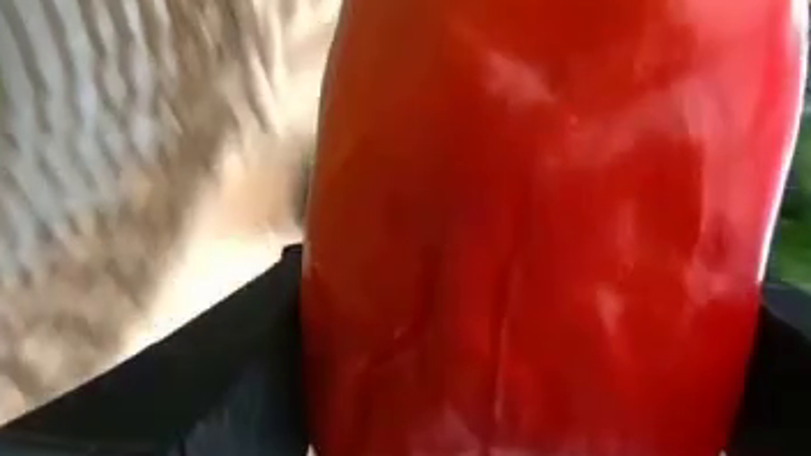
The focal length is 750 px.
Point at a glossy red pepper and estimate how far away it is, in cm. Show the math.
Location: (565, 93)
Opposite edges: (323, 112), (785, 170)
Apparent size = sqrt((785 - 323)^2 + (170 - 112)^2) = 466 px
True size ≈ 4.9 cm
Depth = focal length * true size / apparent size = 750 * 4.9 / 466 = 7.9 cm
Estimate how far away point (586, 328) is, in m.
0.07
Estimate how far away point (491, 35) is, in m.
0.07
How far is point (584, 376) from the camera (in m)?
0.08
